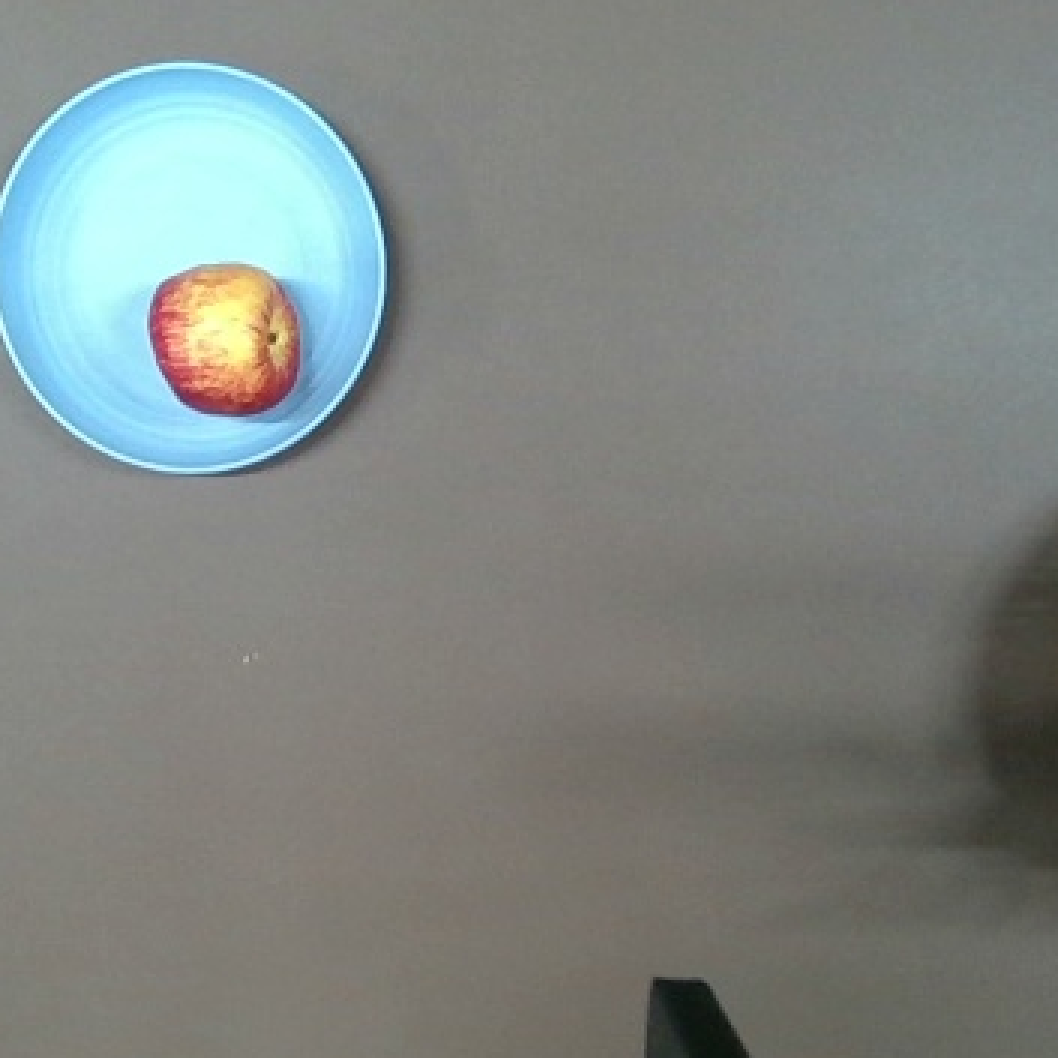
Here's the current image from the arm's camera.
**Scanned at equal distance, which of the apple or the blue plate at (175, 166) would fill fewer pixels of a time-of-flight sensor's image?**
the apple

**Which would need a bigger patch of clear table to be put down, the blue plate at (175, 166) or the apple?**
the blue plate

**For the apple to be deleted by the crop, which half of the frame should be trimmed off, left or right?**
left

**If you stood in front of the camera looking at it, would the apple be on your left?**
no

